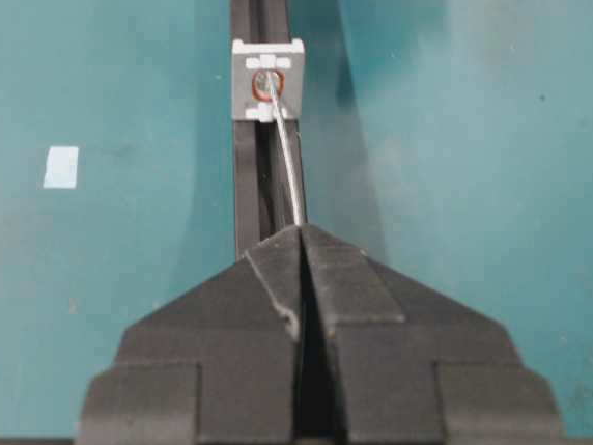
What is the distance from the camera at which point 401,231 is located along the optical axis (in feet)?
0.746

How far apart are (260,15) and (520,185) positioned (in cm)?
10.9

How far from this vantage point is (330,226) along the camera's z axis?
227mm

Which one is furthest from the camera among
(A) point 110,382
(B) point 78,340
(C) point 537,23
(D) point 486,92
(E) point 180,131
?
(C) point 537,23

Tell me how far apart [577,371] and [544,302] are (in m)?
0.024

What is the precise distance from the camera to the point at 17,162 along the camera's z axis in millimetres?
232

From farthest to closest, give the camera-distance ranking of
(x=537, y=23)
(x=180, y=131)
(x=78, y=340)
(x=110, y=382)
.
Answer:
1. (x=537, y=23)
2. (x=180, y=131)
3. (x=78, y=340)
4. (x=110, y=382)

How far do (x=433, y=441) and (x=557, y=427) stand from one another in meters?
0.014

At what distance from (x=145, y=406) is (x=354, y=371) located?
0.025 metres

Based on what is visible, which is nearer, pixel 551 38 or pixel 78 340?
pixel 78 340

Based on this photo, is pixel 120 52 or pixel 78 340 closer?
pixel 78 340

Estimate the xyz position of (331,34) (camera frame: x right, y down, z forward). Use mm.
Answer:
(14, -77, 278)

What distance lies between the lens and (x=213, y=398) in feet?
0.258

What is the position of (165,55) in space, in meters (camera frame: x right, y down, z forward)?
(-0.052, -0.066, 0.264)

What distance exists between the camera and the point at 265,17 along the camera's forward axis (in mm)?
227

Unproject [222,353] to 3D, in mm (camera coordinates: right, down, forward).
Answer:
(-9, 17, 86)

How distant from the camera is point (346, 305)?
0.102 m

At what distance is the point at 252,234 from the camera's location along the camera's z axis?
0.178 metres

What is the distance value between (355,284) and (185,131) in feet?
0.487

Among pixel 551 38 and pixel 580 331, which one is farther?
pixel 551 38

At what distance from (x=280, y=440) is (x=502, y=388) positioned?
26mm

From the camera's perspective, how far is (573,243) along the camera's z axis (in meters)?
0.230

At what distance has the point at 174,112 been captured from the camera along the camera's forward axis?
0.249 meters
